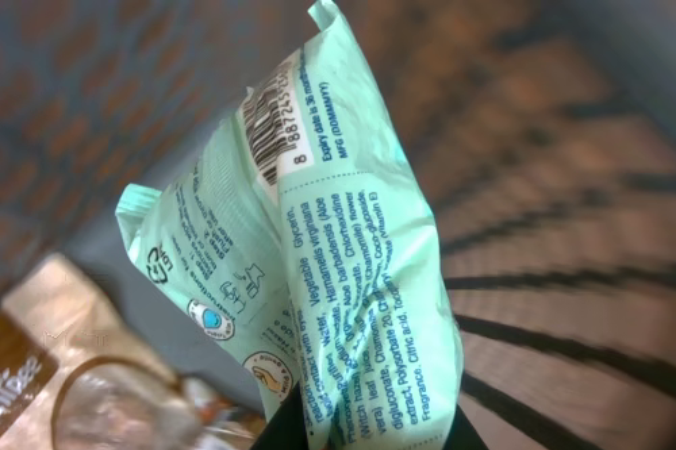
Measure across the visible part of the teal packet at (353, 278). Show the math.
Physical size ≈ 7.0 cm
Edges: (223, 121), (455, 401)
Size in the image = √((455 - 223)² + (401 - 121)²) = 364 px
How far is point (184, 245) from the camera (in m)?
0.09
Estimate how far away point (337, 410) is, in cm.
7.3
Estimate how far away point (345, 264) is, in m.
0.07
